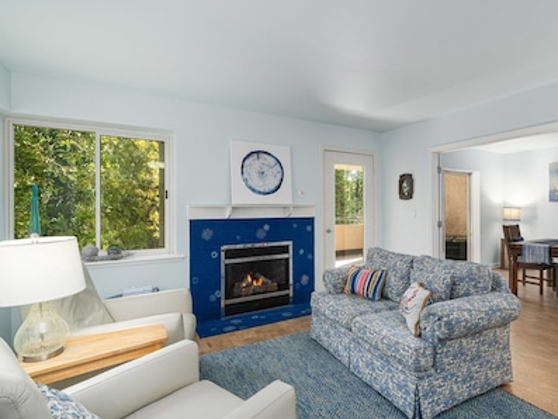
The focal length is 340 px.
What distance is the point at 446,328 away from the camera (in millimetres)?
1845

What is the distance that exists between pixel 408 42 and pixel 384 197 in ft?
9.93

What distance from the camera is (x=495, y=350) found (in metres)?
2.09

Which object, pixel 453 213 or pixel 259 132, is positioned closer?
pixel 259 132

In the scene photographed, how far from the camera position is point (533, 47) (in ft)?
7.09

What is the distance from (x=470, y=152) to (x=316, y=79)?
14.4ft

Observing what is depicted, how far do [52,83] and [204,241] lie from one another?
1.96 metres

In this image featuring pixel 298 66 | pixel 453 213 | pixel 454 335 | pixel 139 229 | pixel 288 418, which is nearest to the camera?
pixel 288 418

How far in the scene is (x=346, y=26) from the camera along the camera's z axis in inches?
82.7

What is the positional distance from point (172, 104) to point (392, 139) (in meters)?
2.96

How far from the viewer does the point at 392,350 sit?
2.02 meters

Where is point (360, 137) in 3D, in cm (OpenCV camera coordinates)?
(124, -107, 488)

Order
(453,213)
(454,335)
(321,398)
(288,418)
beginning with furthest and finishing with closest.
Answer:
(453,213)
(321,398)
(454,335)
(288,418)

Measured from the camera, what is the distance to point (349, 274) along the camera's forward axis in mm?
3149

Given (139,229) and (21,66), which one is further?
(139,229)

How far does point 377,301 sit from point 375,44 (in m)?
2.02

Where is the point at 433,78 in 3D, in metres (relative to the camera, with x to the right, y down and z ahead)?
(1.39, -1.17, 2.82)

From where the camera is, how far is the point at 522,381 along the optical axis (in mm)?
2204

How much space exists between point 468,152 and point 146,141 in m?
5.35

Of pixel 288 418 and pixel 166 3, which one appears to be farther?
pixel 166 3

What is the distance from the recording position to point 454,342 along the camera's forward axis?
1.93 meters

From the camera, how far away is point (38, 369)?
1.74 metres

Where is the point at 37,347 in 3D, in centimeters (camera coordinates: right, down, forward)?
(-113, 67, 189)
